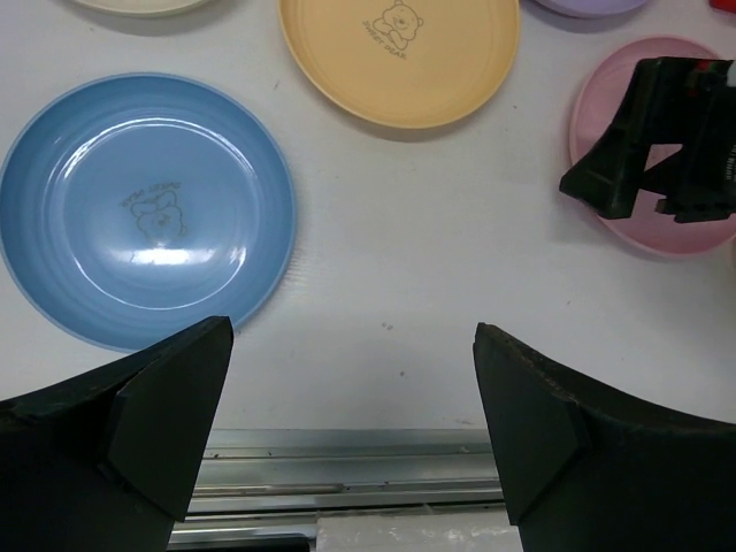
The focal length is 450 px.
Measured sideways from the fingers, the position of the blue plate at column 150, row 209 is 16 centimetres left.
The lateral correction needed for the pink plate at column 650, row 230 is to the right.
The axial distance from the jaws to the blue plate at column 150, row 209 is 17 centimetres.
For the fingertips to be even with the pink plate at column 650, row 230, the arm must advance 21 centimetres.
